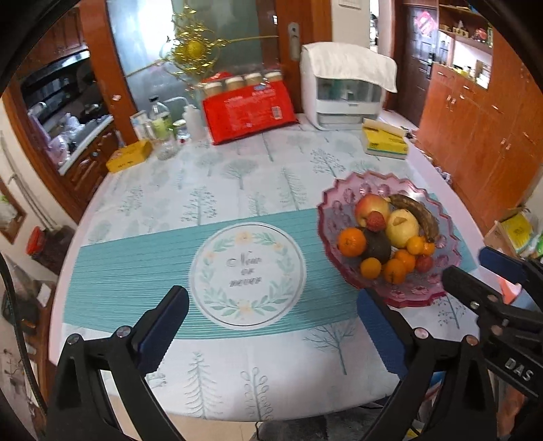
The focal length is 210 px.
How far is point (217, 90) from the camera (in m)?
0.51
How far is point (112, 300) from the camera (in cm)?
32.0
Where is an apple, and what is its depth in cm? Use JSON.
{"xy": [372, 203], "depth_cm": 31.5}
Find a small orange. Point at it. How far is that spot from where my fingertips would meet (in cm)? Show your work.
Where the fingertips would meet: pixel (269, 284), depth: about 13.1 cm
Small orange: pixel (351, 239), depth: about 28.3 cm
Forward = object depth - fingertip depth = 28.3 - 13.1 = 15.2 cm
Right of the fingertips: about 11.7 cm
Down from the fingertips: about -2.1 cm
Distance = sqrt(forward^2 + right^2 + down^2) = sqrt(15.2^2 + 11.7^2 + (-2.1)^2) = 19.3 cm
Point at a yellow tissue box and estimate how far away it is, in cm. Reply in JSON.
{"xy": [134, 153], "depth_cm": 59.1}
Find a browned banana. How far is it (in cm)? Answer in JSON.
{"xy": [428, 222], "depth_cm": 28.0}
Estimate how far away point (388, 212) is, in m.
0.32
